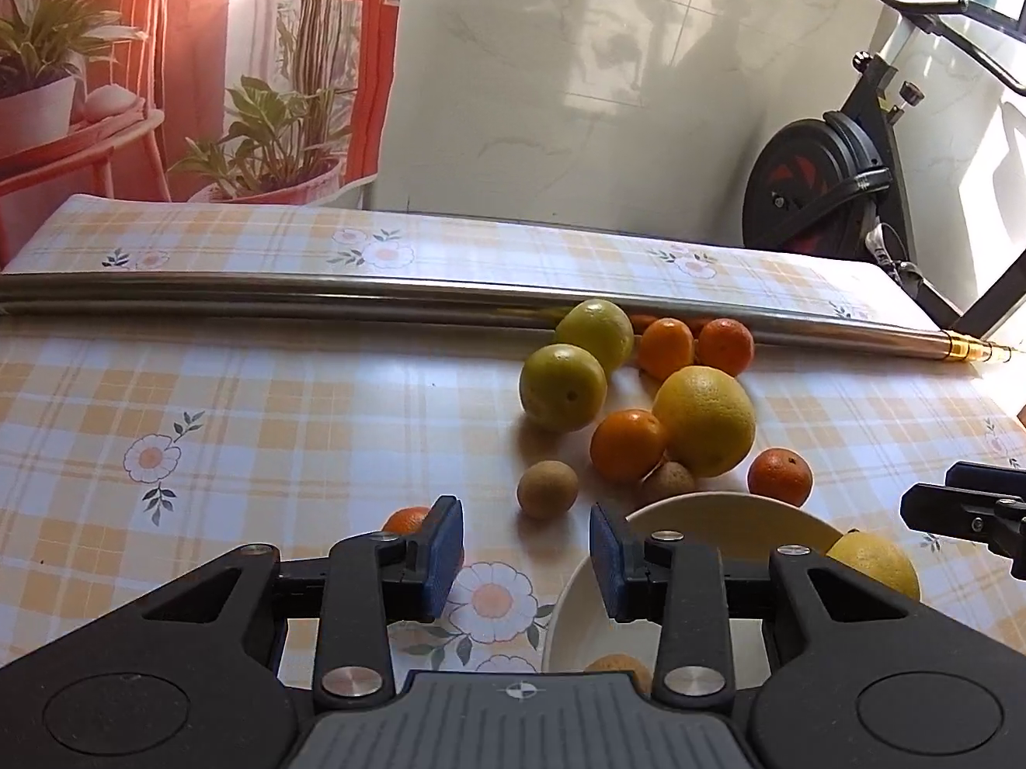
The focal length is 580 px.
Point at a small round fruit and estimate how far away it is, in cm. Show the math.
Pixel: (561, 379)
Edges: (519, 387), (606, 387)
Apparent size = 606 - 519 = 87 px
True size ≈ 4.5 cm
Depth = focal length · true size / apparent size = 580 · 4.5 / 87 = 30.0 cm
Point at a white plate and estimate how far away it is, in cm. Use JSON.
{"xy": [747, 526], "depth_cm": 26.9}
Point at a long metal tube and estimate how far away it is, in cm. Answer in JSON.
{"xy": [182, 295], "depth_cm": 31.2}
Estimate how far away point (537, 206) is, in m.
1.541
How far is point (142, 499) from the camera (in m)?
0.228
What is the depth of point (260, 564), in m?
0.087
